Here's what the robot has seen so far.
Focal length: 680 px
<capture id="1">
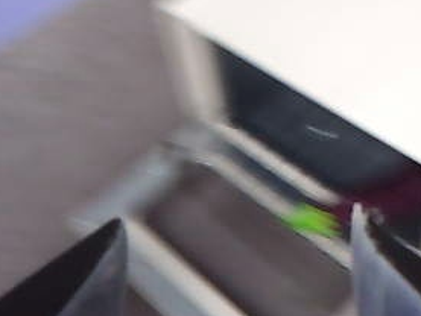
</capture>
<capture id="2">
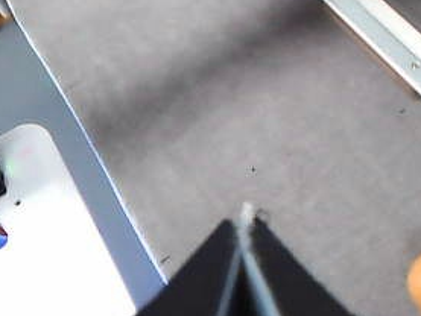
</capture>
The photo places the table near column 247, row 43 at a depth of 67.9 cm.
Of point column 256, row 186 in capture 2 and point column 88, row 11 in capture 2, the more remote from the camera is point column 88, row 11 in capture 2.
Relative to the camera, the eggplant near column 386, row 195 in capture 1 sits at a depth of 52.9 cm.
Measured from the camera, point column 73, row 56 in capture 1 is 85.3 cm away.
